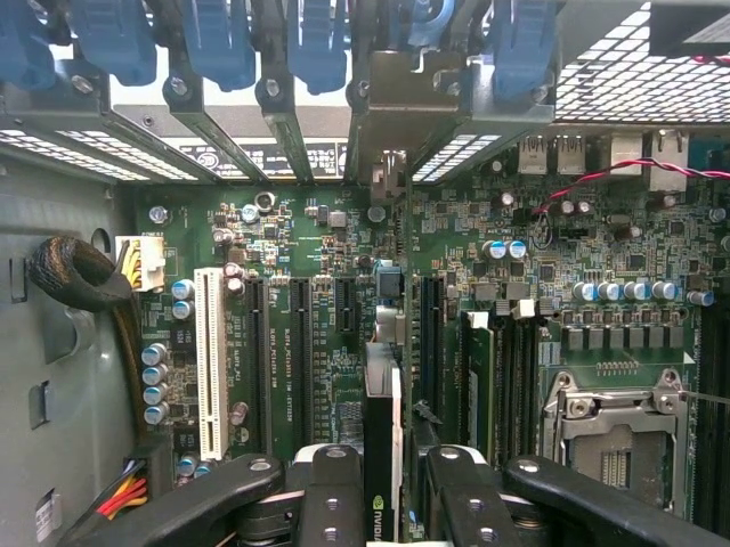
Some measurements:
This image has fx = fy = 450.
the point at x=441, y=168 / the motherboard seen at x=319, y=251 distance ... 71 millimetres
d(the point at x=340, y=245, the gpu seen at x=381, y=410) ... 103 millimetres
camera-to-CPU socket seen at x=617, y=439 distance ... 223 millimetres
the gpu seen at x=381, y=410 depth value ... 123 millimetres
